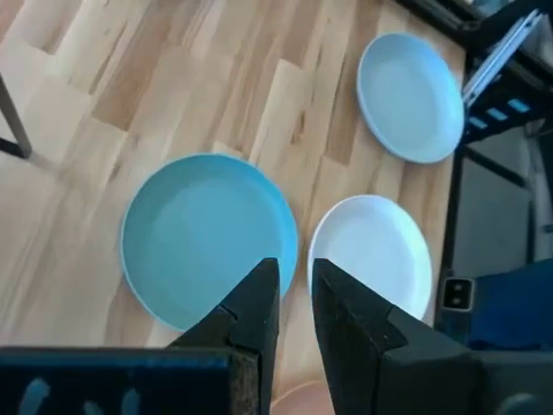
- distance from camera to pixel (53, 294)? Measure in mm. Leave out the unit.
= 327
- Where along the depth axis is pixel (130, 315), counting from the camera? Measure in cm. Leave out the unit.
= 35.2
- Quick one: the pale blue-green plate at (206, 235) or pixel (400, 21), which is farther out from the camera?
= pixel (400, 21)
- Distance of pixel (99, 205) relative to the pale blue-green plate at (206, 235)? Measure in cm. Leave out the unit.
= 11.0
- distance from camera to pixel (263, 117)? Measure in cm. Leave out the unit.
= 45.4
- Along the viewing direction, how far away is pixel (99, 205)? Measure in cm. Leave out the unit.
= 35.6
